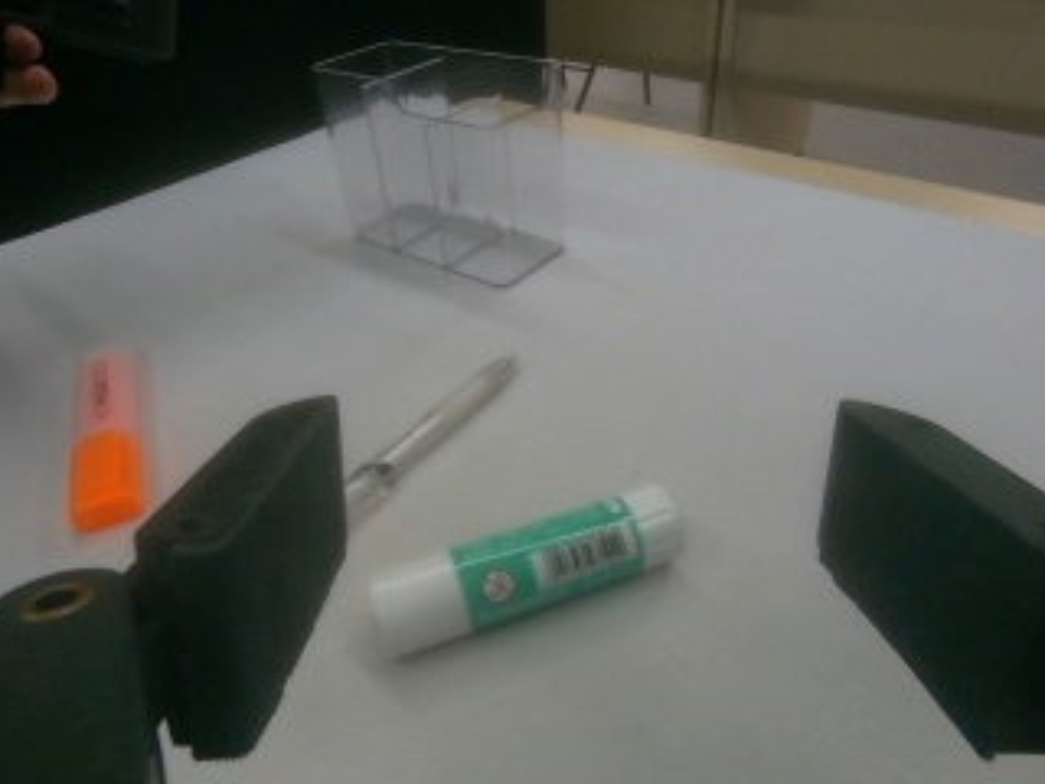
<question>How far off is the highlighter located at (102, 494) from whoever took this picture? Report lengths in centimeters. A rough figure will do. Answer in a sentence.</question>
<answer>The distance from the camera to the highlighter located at (102, 494) is 26 centimeters.</answer>
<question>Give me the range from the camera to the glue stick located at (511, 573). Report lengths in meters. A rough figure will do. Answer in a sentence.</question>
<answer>Measured from the camera, the glue stick located at (511, 573) is 0.21 meters away.</answer>
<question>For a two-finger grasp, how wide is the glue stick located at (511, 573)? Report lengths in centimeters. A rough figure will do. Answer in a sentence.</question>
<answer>The physical width of the glue stick located at (511, 573) comes out to 2 centimeters.</answer>
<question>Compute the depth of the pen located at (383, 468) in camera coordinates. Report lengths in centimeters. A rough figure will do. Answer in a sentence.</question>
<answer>The z-distance from the camera to the pen located at (383, 468) is 27 centimeters.</answer>
